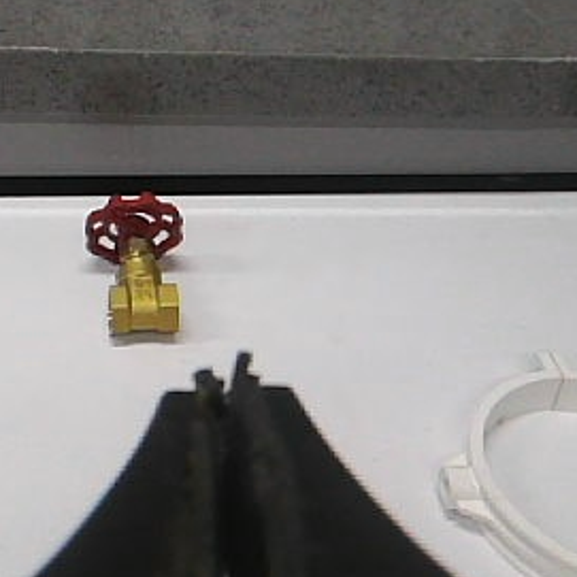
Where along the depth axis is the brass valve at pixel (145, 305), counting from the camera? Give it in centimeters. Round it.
Looks like 51 cm.
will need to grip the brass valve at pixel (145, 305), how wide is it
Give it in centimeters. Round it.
Best guess: 3 cm.
